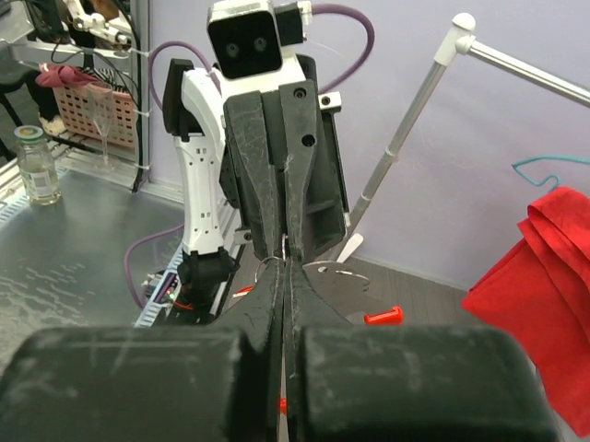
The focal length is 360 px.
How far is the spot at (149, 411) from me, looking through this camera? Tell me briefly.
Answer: About 1.2 inches.
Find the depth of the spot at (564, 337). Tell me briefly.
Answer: 24.0 inches, roughly.
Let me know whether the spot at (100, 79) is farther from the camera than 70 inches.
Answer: No
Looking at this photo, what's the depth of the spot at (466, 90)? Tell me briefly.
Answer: It's roughly 27.5 inches from the lens.
